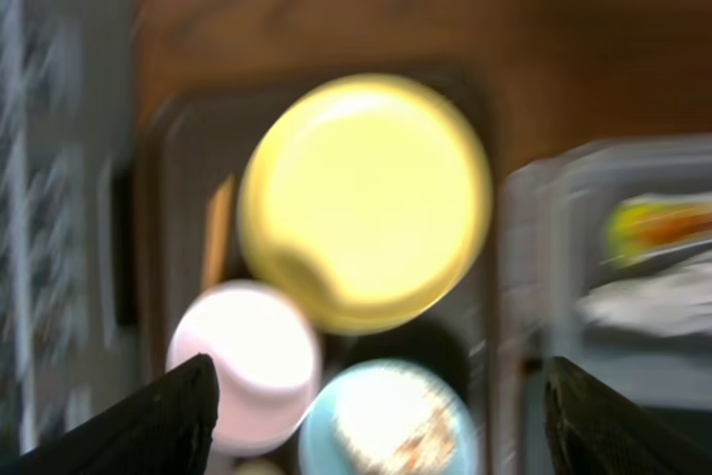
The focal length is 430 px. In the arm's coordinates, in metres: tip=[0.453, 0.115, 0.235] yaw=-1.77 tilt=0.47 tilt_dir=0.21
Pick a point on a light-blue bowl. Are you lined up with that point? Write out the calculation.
Light-blue bowl: at (315, 437)
Going straight down, the gripper lands at: (436, 282)
Error right in the image ≈ -0.095 m
Error up in the image ≈ -0.126 m
Image right, in the arm's axes = (cos(yaw), sin(yaw)) = (cos(-1.77), sin(-1.77)) = (-0.198, -0.980)
Image up, in the arm's axes = (-sin(yaw), cos(yaw)) = (0.980, -0.198)
Move = error right · image right + error up · image up = -0.095 · (-0.198, -0.980) + (-0.126) · (0.980, -0.198) = (-0.105, 0.118) m
Goal = tip + move = (0.453, 0.115) + (-0.105, 0.118) = (0.348, 0.233) m
Length of the move = √((-0.105)² + 0.118²) = 0.158 m
Lined up (within 0.02 m)? 0.158 ≥ 0.02, so no
